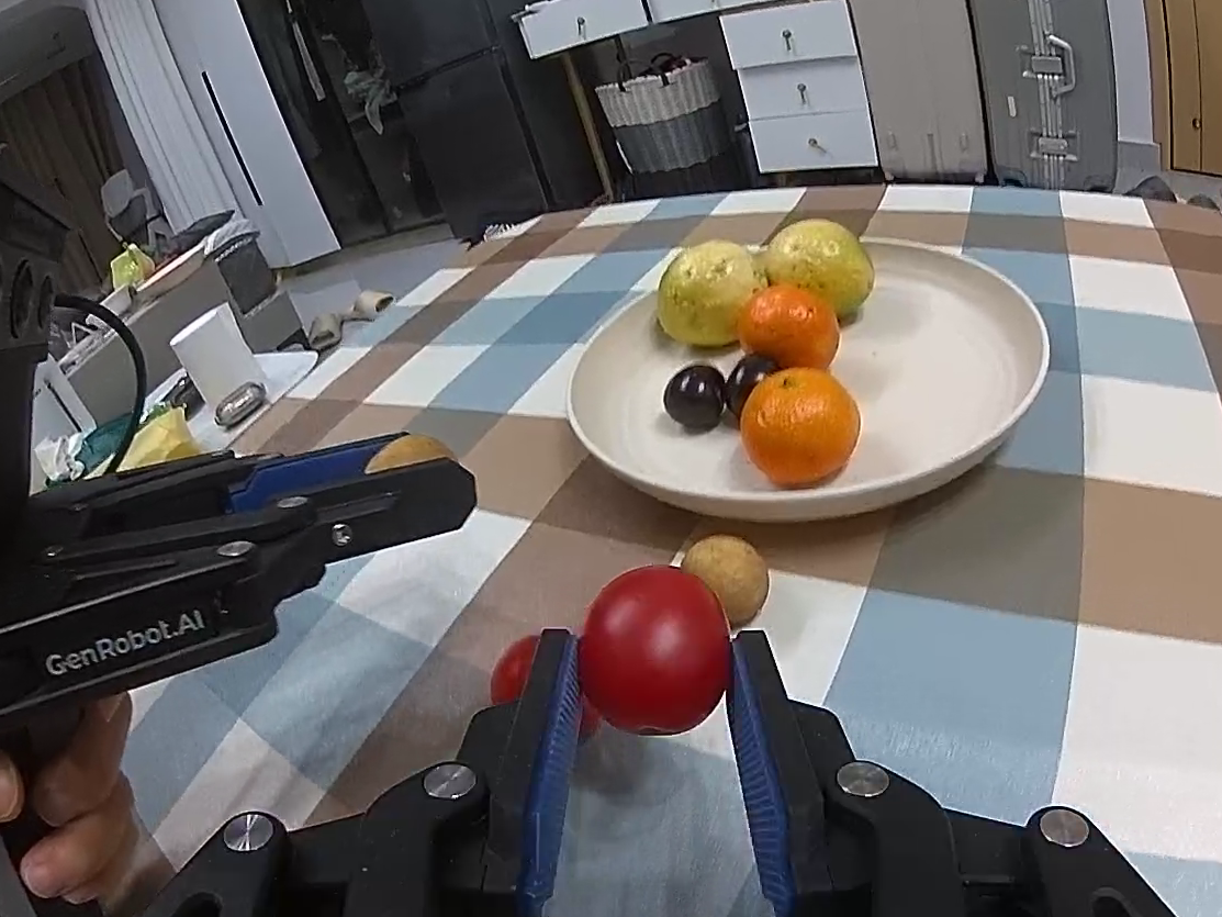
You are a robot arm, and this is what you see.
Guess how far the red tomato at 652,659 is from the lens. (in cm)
11.1 centimeters
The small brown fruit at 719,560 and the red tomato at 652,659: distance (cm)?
7.8 centimeters
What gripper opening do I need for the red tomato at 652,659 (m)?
0.027 meters
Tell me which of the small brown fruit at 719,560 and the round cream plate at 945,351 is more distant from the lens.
the round cream plate
